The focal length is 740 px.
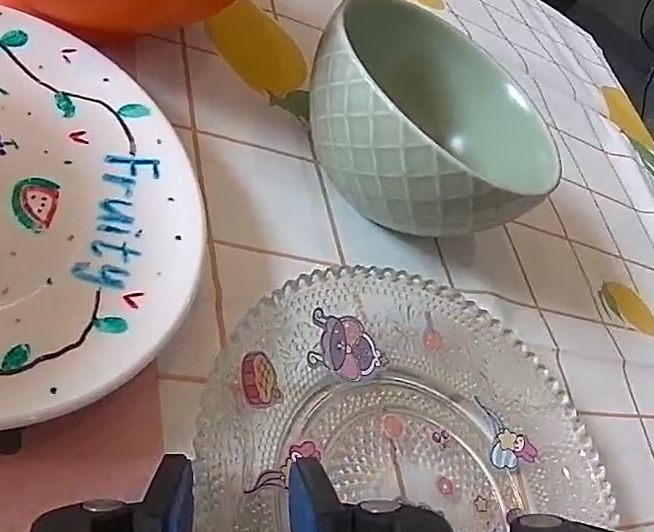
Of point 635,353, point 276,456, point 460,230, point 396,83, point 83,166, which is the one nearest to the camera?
point 276,456

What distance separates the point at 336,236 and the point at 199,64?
0.085 m

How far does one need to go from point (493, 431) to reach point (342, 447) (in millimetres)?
54

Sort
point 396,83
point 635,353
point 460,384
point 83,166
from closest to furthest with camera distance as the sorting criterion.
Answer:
point 83,166, point 460,384, point 396,83, point 635,353

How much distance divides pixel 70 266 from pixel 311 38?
189 millimetres

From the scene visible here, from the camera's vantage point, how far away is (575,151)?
0.423m

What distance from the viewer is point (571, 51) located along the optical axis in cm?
55.0

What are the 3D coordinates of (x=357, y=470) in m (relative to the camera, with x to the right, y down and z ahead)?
(0.009, 0.053, 0.188)

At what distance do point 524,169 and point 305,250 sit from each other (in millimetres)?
92

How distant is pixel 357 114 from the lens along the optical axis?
0.721 feet

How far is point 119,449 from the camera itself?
0.161 metres

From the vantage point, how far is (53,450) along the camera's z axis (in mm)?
152

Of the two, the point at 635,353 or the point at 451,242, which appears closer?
the point at 451,242

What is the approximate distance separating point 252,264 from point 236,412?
5.6 centimetres

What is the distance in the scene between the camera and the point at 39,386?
0.477 feet

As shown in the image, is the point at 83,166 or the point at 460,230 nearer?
the point at 83,166

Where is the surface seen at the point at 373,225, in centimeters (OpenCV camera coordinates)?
(1.7, -1.5, 26.5)

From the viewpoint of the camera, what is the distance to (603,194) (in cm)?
40.9

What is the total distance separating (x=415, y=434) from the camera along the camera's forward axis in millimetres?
204

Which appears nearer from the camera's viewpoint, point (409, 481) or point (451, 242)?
point (409, 481)

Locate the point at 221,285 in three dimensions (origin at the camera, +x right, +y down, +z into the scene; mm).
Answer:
(-30, 6, 208)

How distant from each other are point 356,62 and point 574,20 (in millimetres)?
2081

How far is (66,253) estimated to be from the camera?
0.581 feet
